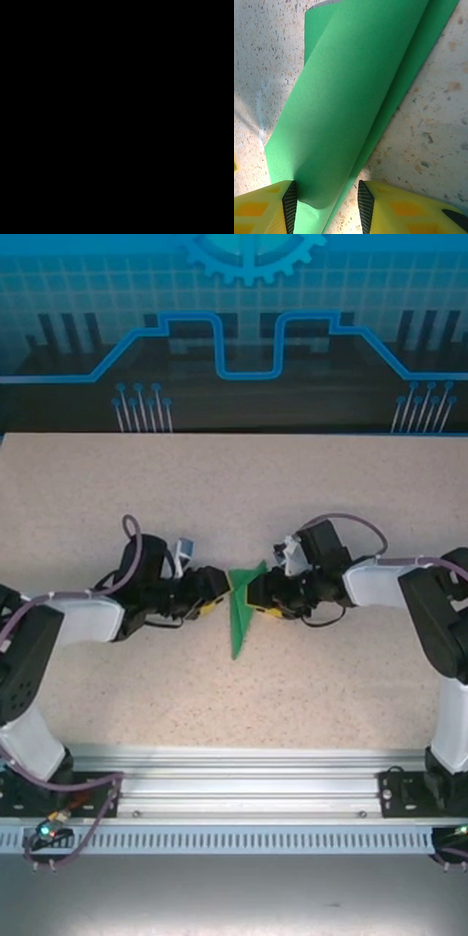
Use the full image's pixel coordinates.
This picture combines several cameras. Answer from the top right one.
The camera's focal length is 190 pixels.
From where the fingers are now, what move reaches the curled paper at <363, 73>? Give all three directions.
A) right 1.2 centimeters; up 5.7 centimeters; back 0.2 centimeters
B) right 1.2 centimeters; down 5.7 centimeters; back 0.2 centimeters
A

